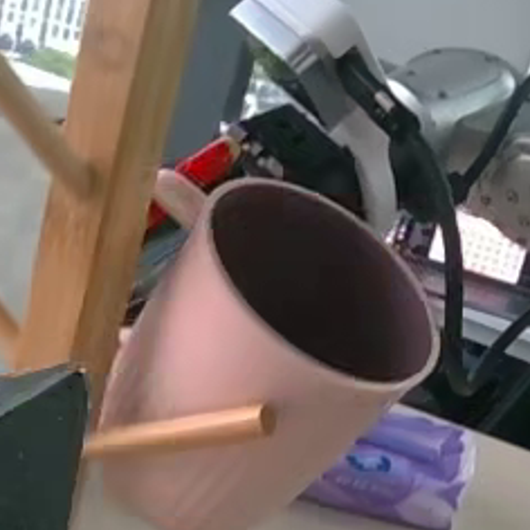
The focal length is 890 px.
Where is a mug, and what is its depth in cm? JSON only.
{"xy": [250, 358], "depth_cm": 22.7}
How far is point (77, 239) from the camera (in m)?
0.235
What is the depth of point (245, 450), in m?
0.243
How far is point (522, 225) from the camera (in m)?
0.371
